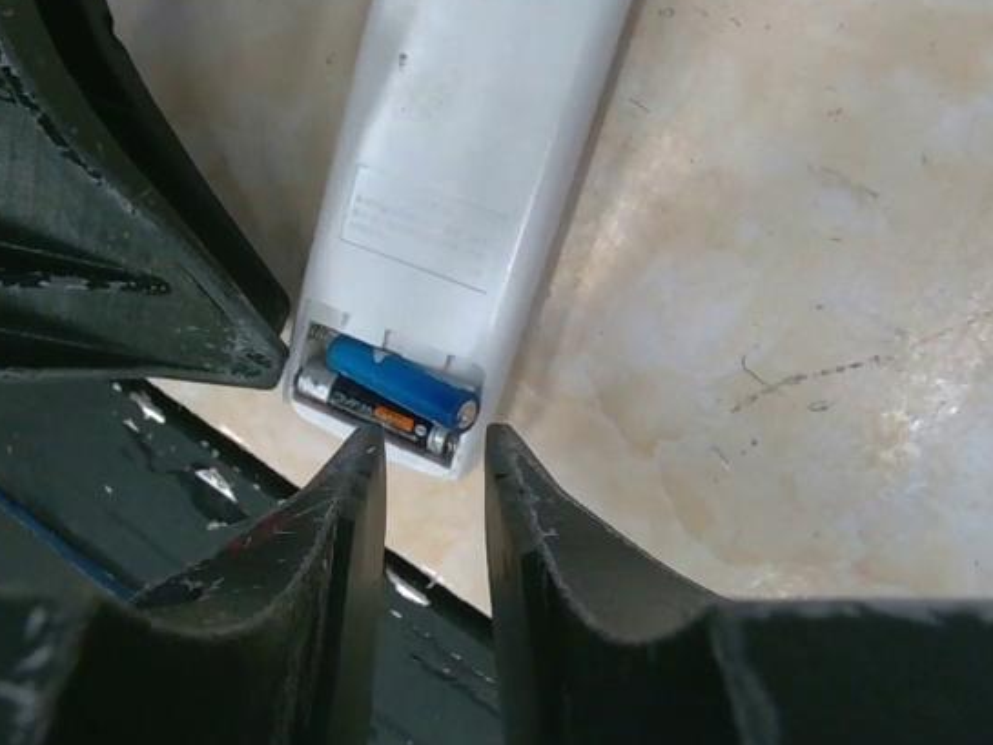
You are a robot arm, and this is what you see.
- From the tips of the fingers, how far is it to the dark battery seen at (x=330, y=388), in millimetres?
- 57 millimetres
